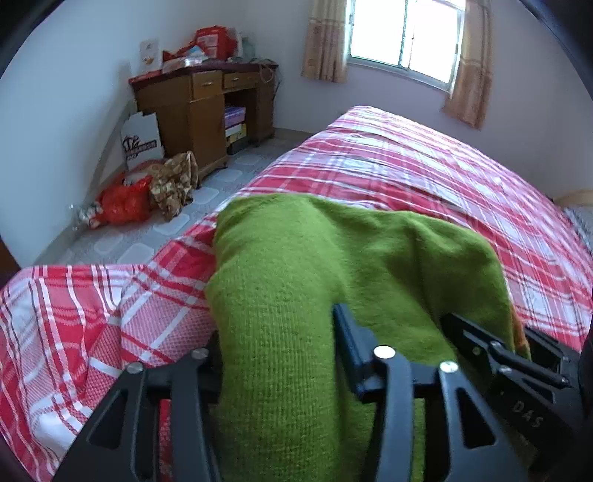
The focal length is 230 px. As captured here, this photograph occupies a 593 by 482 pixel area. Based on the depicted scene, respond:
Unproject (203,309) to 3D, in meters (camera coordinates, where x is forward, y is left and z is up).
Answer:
(0.136, 0.055, -0.036)

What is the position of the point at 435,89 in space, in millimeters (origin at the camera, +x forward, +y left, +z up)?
(1188, -1182, 1320)

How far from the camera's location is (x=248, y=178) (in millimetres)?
1398

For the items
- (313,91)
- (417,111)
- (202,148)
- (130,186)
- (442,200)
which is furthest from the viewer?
(313,91)

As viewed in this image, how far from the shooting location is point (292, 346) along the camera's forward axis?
77 mm

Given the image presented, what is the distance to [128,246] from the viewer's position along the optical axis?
0.92 m

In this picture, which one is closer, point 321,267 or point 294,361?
point 294,361

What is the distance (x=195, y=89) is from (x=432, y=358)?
136.1cm

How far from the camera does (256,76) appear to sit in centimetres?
133.4

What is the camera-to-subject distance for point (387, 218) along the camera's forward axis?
0.507ft

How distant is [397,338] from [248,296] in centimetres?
7.7

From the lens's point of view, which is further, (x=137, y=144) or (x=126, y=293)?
(x=137, y=144)

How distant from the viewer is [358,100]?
1519mm

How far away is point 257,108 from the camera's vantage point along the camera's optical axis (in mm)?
1551

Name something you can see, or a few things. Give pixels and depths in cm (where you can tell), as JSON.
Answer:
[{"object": "red sack", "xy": [125, 200], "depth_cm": 97.1}, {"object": "small green knitted sweater", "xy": [315, 267], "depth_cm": 10.8}, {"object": "wooden desk", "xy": [200, 108], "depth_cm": 101.5}, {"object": "window", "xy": [407, 33]}, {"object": "red plaid bed", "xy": [426, 178], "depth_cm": 31.7}]

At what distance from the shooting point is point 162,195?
1.02 m

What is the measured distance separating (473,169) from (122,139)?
177.0 cm

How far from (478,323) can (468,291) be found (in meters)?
0.02
